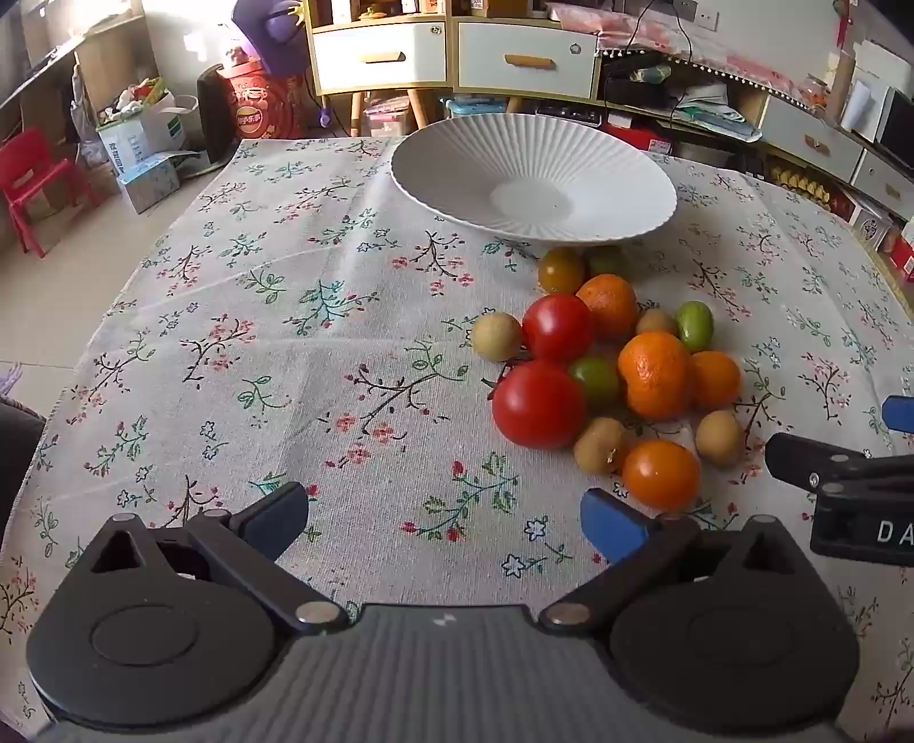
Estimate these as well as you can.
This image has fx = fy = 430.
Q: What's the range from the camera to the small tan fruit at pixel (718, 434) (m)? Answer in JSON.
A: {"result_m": 0.168}
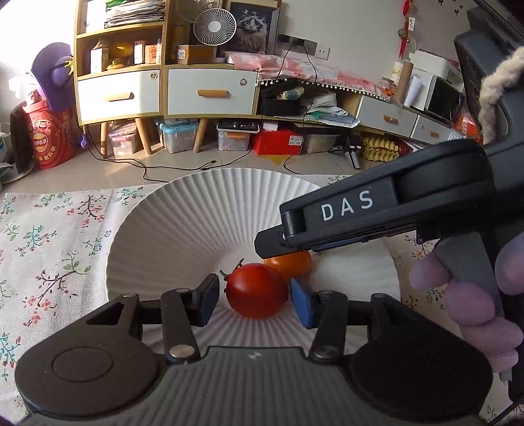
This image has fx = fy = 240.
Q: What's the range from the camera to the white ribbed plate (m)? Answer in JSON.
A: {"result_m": 0.203}
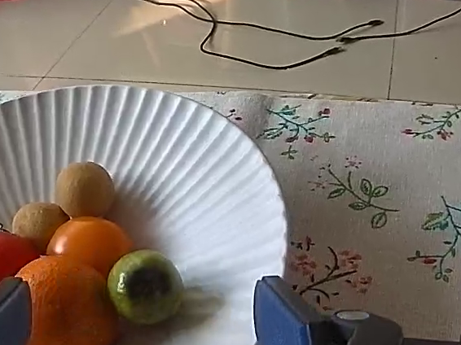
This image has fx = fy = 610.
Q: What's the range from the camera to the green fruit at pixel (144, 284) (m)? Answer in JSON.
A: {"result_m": 0.206}
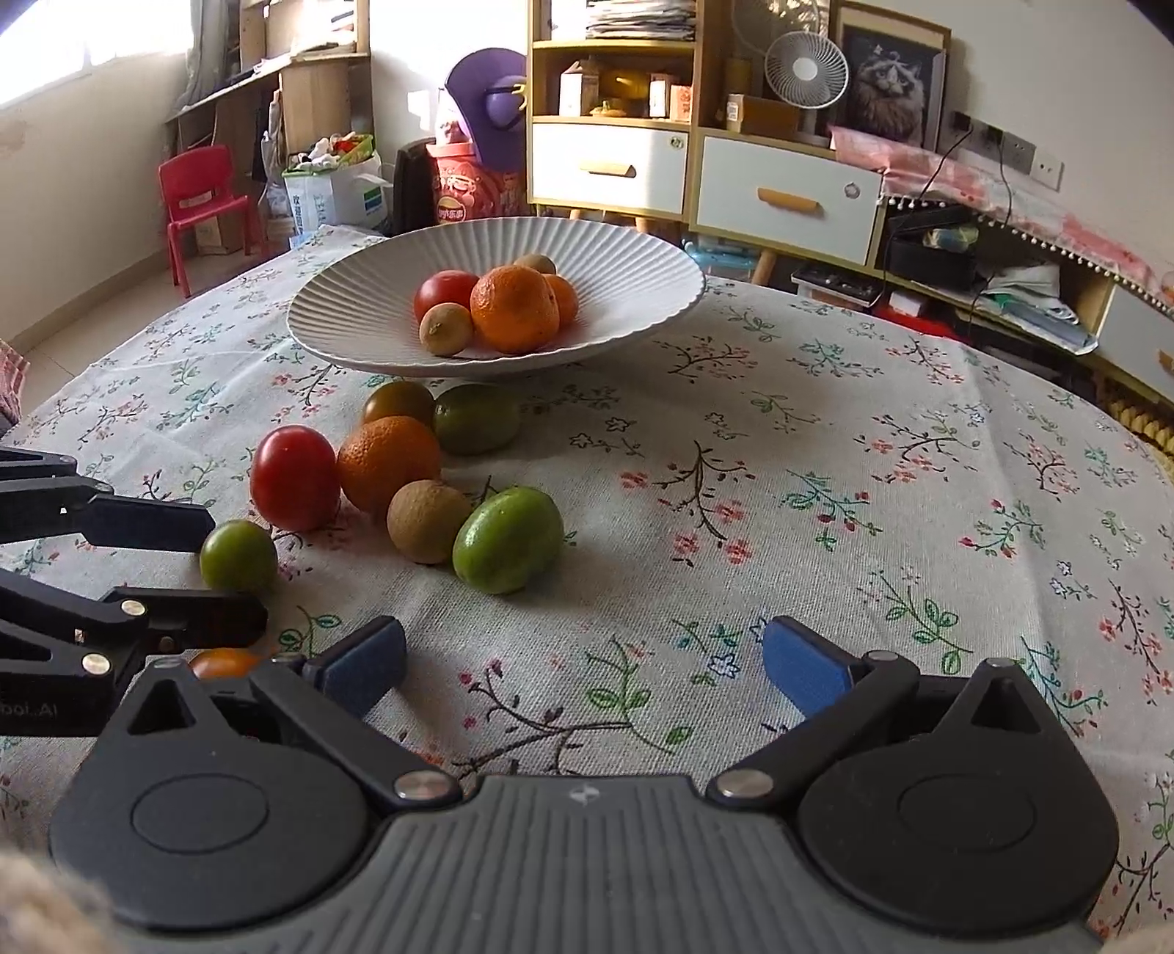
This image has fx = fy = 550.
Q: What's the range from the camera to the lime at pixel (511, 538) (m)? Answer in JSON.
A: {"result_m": 0.150}
